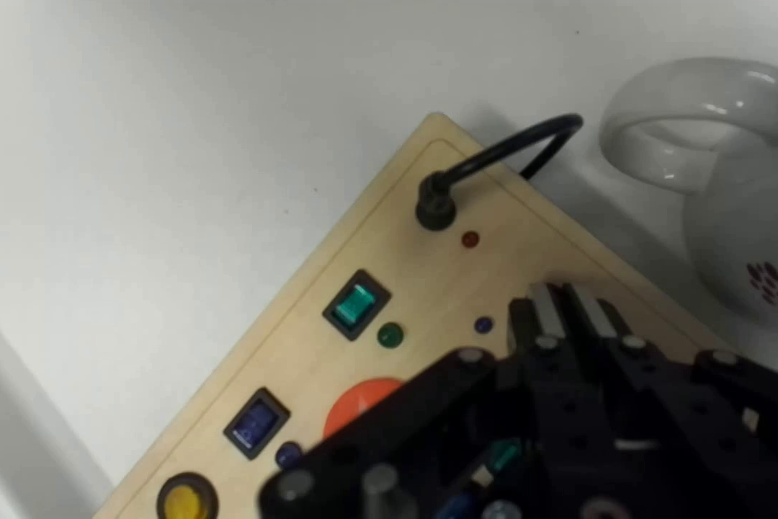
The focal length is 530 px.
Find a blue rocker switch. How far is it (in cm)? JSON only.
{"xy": [256, 424], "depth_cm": 17.8}
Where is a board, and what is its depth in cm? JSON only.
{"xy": [401, 249], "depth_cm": 17.4}
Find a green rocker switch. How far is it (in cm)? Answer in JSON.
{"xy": [356, 305], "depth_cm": 17.5}
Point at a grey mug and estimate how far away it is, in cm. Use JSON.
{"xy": [777, 216], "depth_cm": 12.1}
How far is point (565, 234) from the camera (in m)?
0.17
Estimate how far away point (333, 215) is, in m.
0.21
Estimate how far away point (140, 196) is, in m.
0.23
